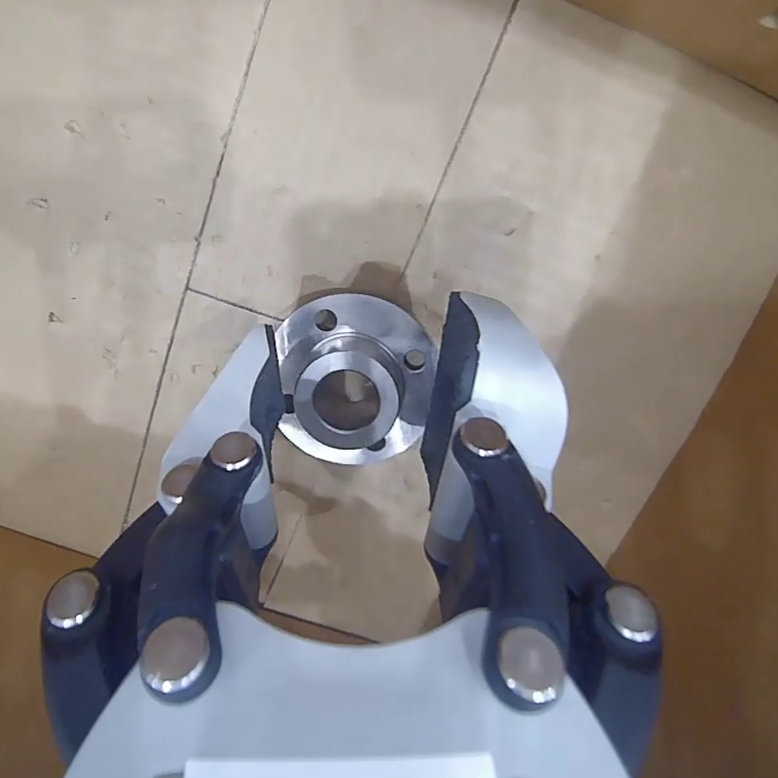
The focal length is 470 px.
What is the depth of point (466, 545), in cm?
7.9
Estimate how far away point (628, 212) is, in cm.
13.8
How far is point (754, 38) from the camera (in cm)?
10.4
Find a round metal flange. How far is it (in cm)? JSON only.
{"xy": [357, 360], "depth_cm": 12.6}
